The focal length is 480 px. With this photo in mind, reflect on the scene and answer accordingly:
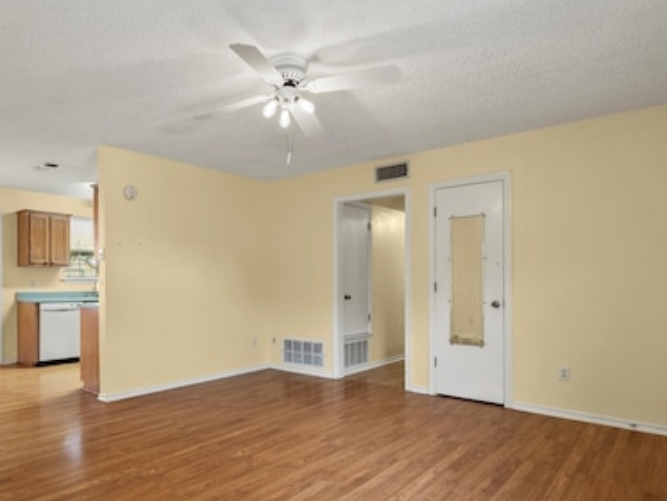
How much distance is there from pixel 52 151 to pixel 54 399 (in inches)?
99.1

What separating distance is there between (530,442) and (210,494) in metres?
2.39

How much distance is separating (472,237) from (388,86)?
204cm

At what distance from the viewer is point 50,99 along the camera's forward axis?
129 inches

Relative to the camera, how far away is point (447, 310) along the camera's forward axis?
506 cm

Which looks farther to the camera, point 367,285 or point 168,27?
point 367,285

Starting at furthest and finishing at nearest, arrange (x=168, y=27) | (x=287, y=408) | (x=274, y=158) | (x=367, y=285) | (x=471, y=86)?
(x=367, y=285)
(x=274, y=158)
(x=287, y=408)
(x=471, y=86)
(x=168, y=27)

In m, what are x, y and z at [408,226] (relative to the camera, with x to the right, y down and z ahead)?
(0.74, -0.24, 5.30)

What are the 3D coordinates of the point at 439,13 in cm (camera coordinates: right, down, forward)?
(49, -118, 259)

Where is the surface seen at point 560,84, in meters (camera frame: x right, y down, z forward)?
(1.49, -1.11, 3.64)

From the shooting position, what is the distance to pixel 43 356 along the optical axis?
238 inches

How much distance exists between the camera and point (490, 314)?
4.85 meters

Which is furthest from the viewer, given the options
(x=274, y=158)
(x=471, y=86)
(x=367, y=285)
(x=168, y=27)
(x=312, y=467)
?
(x=367, y=285)

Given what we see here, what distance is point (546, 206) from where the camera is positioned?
4634 millimetres

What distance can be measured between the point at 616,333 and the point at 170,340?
4101 mm

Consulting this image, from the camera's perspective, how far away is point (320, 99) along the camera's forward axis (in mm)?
3635

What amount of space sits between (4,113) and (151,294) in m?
2.18

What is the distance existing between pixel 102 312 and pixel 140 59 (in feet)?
8.58

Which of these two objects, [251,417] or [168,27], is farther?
[251,417]

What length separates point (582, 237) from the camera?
447cm

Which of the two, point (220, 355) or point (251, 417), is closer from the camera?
point (251, 417)

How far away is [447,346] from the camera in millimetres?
5034

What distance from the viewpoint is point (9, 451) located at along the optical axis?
2949 mm
